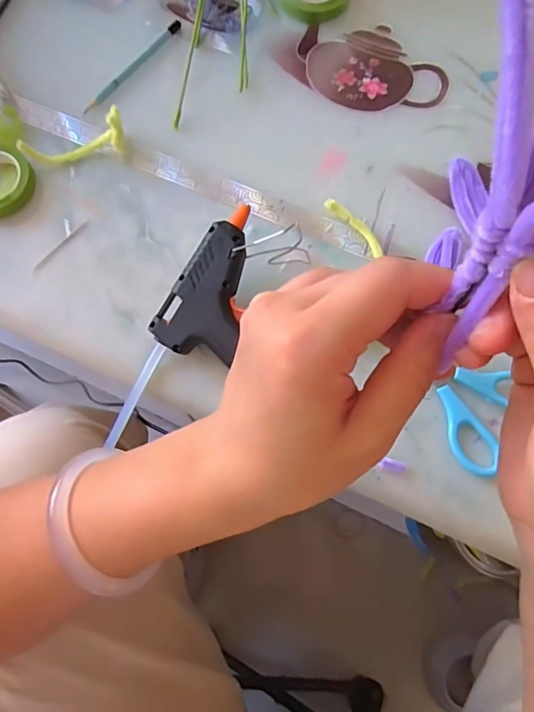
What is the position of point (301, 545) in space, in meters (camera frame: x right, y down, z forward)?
(0.055, 0.297, 0.736)

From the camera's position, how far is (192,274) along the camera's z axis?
0.328 meters

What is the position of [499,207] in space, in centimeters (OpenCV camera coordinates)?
(6.6, -4.2, 13.3)

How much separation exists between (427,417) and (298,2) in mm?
406

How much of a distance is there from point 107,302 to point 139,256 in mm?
45

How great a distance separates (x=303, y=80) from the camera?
42.5 centimetres

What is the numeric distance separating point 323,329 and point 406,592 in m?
0.670

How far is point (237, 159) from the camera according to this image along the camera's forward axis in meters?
0.401

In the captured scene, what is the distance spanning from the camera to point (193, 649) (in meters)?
0.402

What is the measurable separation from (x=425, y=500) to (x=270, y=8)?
18.10 inches

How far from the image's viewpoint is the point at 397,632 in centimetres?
67.3

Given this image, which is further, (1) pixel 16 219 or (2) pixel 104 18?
(2) pixel 104 18

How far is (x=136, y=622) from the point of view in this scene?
358mm

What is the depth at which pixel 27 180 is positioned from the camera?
0.383 m

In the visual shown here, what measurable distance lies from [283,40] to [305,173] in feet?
0.472

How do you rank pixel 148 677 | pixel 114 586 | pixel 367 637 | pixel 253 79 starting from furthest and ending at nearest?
pixel 367 637
pixel 253 79
pixel 148 677
pixel 114 586

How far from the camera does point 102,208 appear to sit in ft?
1.256

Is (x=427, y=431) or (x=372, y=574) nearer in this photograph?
(x=427, y=431)

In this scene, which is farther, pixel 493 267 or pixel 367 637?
pixel 367 637

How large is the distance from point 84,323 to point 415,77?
36.0cm

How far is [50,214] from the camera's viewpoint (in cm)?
37.9

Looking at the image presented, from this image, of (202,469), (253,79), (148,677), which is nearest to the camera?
(202,469)

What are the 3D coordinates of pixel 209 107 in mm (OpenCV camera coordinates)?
(-51, -217, 410)
